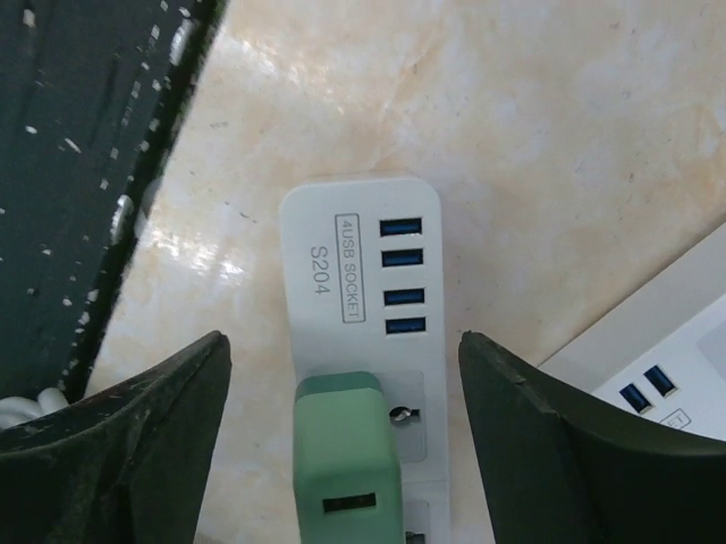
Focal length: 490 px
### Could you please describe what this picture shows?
A gripper's two dark fingers are positioned around a white socket strip with USB ports and a green object on it, with part of another white strip to the right on a cream marbled surface.

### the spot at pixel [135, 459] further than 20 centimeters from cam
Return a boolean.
False

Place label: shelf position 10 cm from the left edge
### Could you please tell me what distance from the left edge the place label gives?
10 cm

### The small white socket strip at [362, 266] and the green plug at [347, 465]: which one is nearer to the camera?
Comparing the small white socket strip at [362, 266] and the green plug at [347, 465], the smaller distance from the camera belongs to the green plug.

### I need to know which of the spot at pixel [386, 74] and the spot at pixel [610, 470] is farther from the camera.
Depth comparison of the spot at pixel [386, 74] and the spot at pixel [610, 470]: the farther is the spot at pixel [386, 74].

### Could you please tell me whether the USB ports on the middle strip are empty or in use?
Empty

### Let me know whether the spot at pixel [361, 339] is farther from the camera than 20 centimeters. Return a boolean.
False

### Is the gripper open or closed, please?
Open

